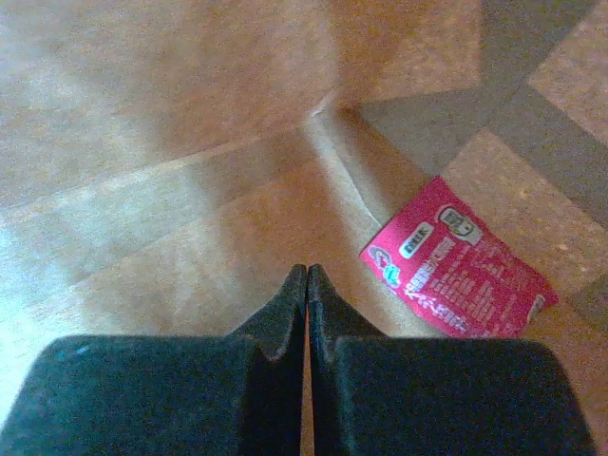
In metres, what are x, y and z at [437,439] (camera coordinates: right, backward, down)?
(0.010, -0.029, 0.016)

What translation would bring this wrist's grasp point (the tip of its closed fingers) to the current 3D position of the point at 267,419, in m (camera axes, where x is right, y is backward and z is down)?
(-0.004, 0.102, 0.008)

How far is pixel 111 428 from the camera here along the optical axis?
1.16 inches

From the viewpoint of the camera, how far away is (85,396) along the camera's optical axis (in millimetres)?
31

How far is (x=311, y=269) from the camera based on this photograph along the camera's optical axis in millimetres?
136

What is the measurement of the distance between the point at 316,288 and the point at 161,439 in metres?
0.085

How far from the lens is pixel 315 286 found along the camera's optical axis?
4.56 inches

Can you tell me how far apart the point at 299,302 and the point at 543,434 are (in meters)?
0.078

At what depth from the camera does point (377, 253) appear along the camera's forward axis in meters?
0.225

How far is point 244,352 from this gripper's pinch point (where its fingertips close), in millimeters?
116

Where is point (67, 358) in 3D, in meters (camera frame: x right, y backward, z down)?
(-0.022, -0.033, 0.011)

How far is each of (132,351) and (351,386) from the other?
0.020m

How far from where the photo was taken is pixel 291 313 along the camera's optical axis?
94mm

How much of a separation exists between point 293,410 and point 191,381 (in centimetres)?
3.1

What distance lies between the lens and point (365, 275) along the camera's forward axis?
21.9 centimetres

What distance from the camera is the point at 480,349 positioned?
0.110 feet

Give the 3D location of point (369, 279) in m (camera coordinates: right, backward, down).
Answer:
(0.034, -0.219, 0.027)

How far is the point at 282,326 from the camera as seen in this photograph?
8.5cm
